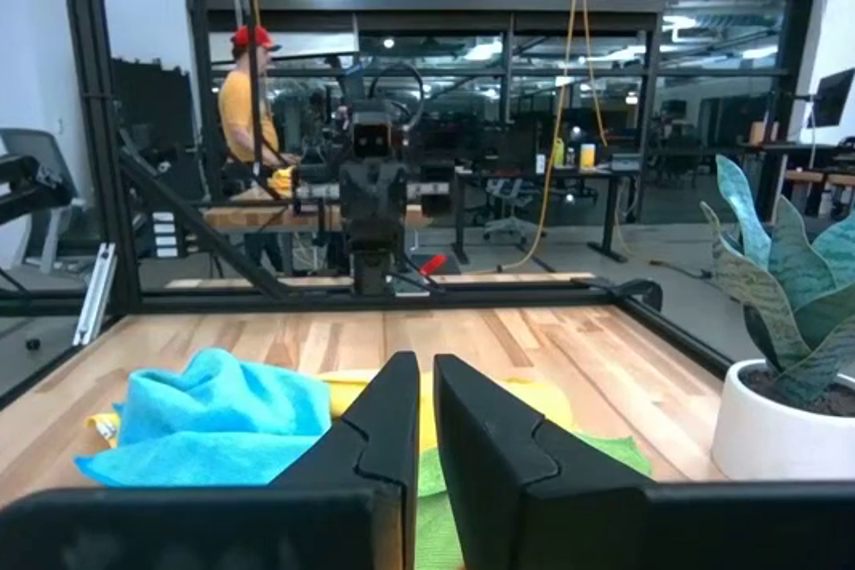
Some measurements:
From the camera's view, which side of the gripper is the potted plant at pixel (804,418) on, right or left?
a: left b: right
b
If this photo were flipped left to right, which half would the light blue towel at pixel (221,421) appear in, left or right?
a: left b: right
b
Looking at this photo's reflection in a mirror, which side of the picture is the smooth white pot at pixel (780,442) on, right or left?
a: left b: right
a
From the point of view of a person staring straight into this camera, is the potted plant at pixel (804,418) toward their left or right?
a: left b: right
a
